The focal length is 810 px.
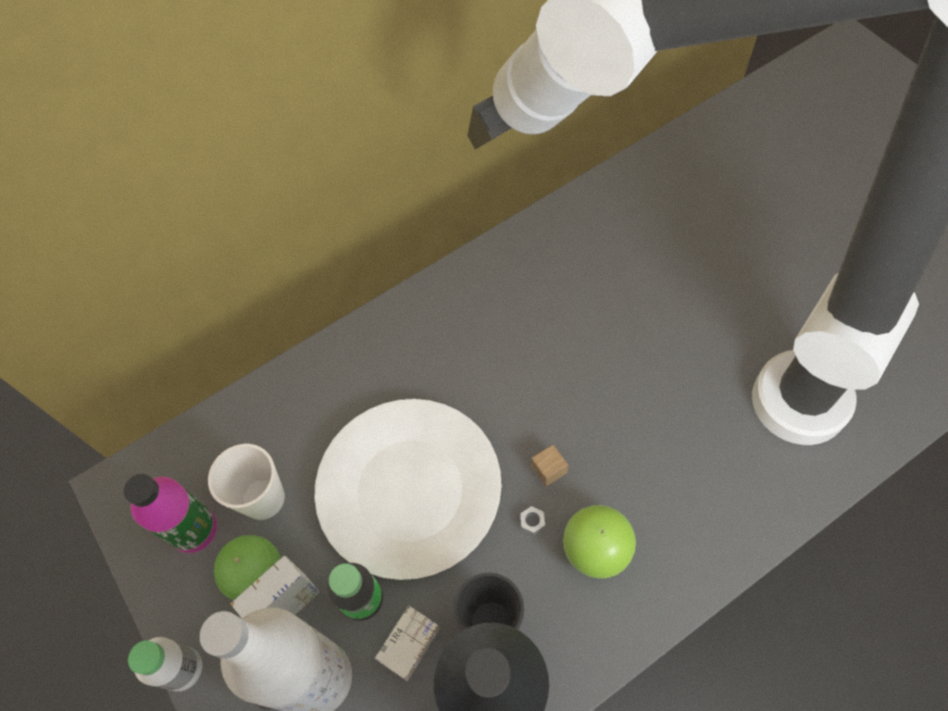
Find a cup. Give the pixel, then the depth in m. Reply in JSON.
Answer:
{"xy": [246, 481], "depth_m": 0.929}

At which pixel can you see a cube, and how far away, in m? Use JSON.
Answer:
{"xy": [549, 465], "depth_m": 0.903}

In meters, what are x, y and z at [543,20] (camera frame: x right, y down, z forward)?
(0.051, -0.243, 0.586)

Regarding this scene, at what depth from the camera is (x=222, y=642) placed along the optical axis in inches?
22.50

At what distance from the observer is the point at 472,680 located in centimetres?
54.2

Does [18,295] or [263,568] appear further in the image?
[18,295]

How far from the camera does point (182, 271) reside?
3.394 feet

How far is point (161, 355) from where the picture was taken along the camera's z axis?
1.134 meters

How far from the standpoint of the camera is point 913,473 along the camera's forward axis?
5.421 feet

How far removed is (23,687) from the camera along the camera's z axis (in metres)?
1.549

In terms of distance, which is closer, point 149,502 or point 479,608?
point 149,502

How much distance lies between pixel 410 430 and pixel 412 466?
0.044 meters

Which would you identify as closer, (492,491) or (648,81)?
(492,491)

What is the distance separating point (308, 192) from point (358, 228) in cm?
13.2

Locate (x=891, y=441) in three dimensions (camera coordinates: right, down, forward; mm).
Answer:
(480, 98, 927)

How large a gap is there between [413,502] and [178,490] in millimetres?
253

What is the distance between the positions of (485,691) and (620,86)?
434 mm

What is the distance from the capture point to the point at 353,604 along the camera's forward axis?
0.801 meters

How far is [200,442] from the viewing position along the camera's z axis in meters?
0.970
